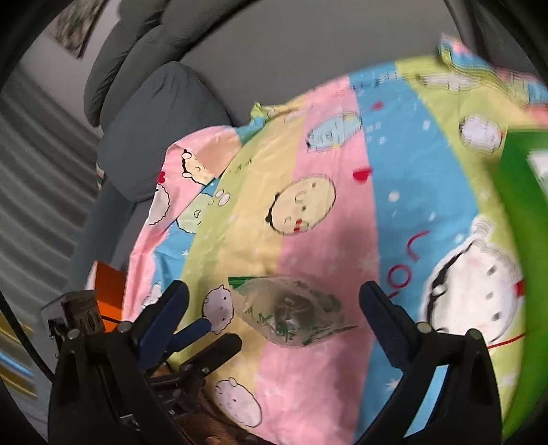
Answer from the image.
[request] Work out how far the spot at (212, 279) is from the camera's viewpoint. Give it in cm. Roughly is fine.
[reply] 31 cm
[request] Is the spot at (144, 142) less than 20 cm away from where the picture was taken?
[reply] no
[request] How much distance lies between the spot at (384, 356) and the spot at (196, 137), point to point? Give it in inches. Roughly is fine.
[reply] 21 in
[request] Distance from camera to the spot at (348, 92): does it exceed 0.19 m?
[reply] yes
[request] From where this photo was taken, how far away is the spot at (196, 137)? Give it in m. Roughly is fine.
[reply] 0.45 m
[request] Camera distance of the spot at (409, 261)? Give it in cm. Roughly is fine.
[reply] 16 cm
